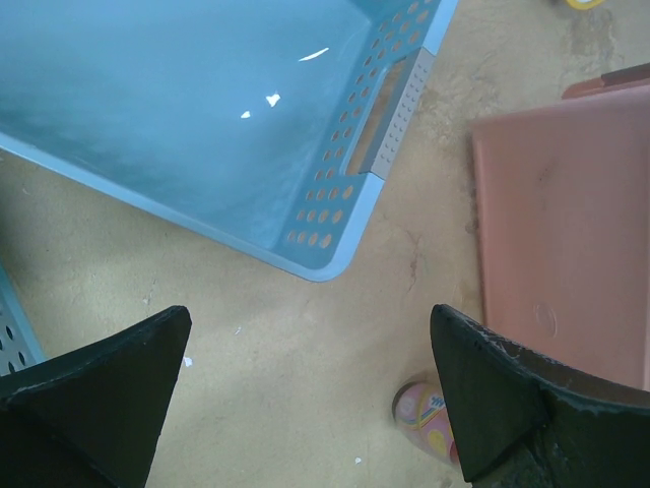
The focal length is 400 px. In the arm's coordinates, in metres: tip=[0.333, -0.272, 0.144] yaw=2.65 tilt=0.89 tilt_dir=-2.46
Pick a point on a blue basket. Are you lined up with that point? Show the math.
Blue basket: pixel (203, 122)
Spot straight below the gripper: (232, 279)
Gap right in the image ≈ -0.019 m
Gap up in the image ≈ 0.101 m
Image right, in the arm's axes = (cos(yaw), sin(yaw)) = (cos(2.65), sin(2.65)) = (-0.882, 0.472)
Image up, in the arm's axes = (-sin(yaw), cos(yaw)) = (-0.472, -0.882)
Move = gap right * image right + gap up * image up = -0.019 * (-0.882, 0.472) + 0.101 * (-0.472, -0.882) = (-0.031, -0.098) m
Target = tip + move = (0.333, -0.272) + (-0.031, -0.098) = (0.302, -0.370) m
Distance to move = sqrt((-0.031)^2 + (-0.098)^2) = 0.103 m
Lined up (within 0.02 m)? 0.103 >= 0.02, so no
